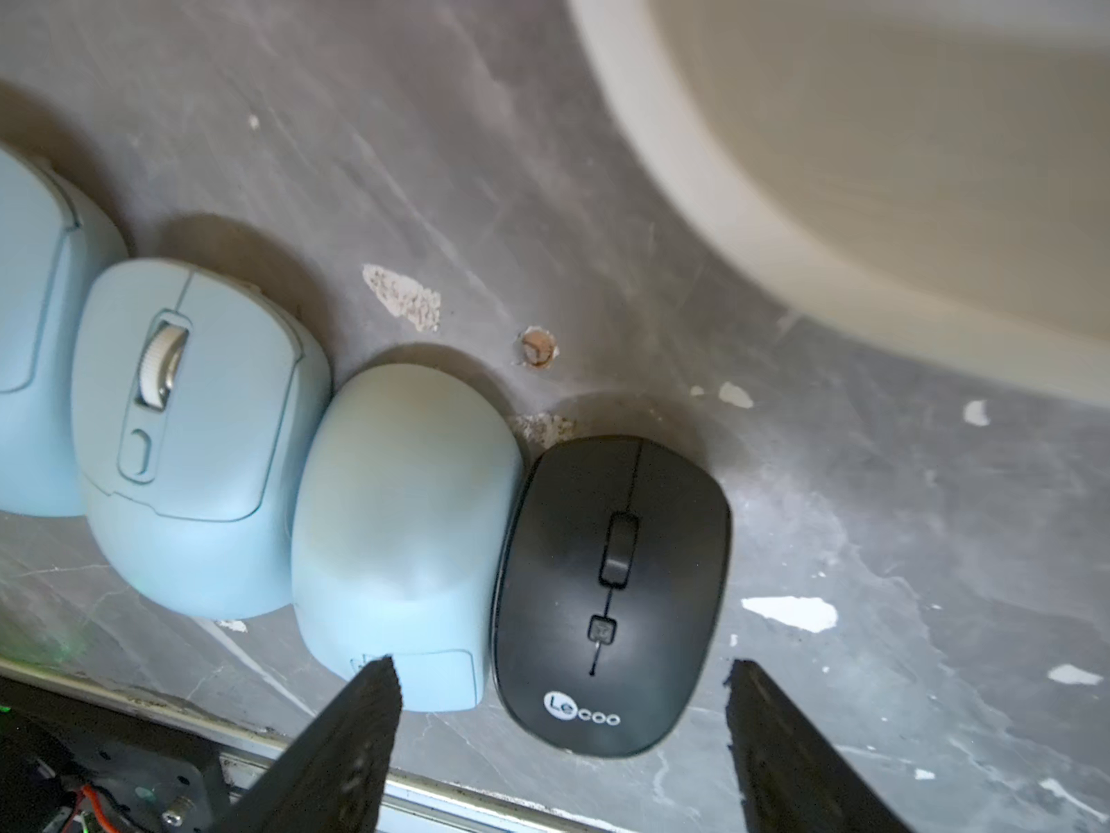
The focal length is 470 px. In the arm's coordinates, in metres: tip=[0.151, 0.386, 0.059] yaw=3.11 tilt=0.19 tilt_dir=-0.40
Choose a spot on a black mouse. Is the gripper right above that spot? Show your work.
Black mouse: pixel (614, 574)
Where the gripper would land: (563, 604)
Error right in the image ~ 0.012 m
Error up in the image ~ 0.009 m
Image right, in the arm's axes = (cos(yaw), sin(yaw)) = (cos(3.11), sin(3.11)) = (-1.000, 0.032)
Image up, in the arm's axes = (-sin(yaw), cos(yaw)) = (-0.032, -1.000)
Move = error right * image right + error up * image up = 0.012 * (-1.000, 0.032) + 0.009 * (-0.032, -1.000) = (-0.012, -0.009) m
Goal = tip + move = (0.151, 0.386) + (-0.012, -0.009) = (0.139, 0.377) m
Distance to move = sqrt((-0.012)**2 + (-0.009)**2) = 0.015 m
Lined up (within 0.02 m)? 0.015 < 0.02, so yes
